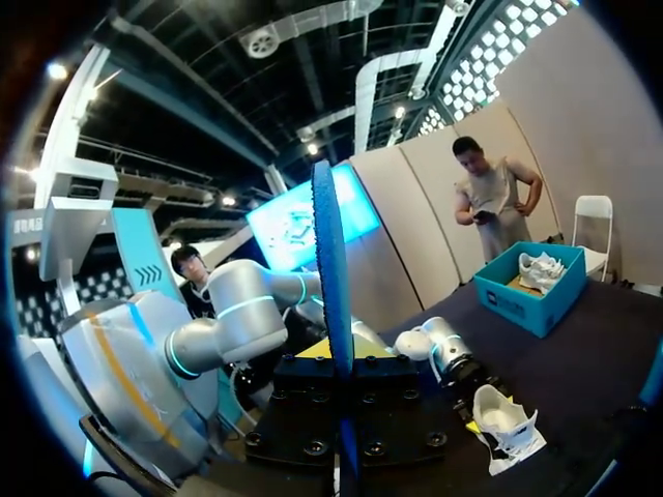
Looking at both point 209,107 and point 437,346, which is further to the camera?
point 209,107

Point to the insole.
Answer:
(332, 281)

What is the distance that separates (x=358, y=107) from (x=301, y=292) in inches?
197.04

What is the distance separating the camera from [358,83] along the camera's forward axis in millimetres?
3327

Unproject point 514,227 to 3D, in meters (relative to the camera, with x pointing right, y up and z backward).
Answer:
(1.034, 0.170, -1.046)

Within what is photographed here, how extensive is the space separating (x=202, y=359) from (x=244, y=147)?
4.873m

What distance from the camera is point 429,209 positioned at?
7.245 feet

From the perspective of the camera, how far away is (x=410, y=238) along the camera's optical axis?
6.833ft

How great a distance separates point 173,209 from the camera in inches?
161.13

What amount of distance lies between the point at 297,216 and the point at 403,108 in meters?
4.989

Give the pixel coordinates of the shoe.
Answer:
(505, 425)

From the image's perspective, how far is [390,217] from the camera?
2018 mm

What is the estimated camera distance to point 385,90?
422.0cm

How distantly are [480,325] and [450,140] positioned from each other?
2320 millimetres

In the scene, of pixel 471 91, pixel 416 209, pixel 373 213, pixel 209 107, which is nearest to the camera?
pixel 373 213

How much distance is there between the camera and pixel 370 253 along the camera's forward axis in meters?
2.038

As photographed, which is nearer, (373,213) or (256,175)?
(373,213)

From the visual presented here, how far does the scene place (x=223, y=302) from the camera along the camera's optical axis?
1.127ft

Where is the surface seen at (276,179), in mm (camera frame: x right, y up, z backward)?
(-1830, 1957, -5239)
